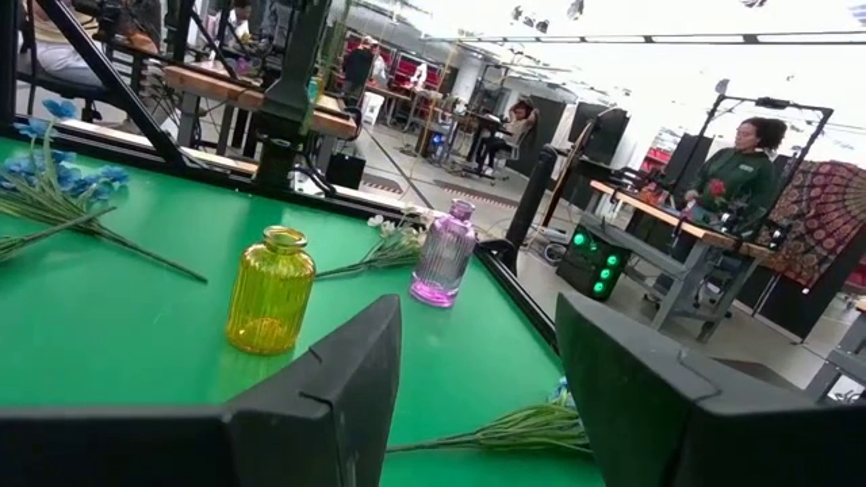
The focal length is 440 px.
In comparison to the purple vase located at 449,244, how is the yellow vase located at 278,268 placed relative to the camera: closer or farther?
Closer
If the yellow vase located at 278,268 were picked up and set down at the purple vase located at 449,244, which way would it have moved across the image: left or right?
Right
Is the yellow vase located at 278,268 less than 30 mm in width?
No
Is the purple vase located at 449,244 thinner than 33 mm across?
No
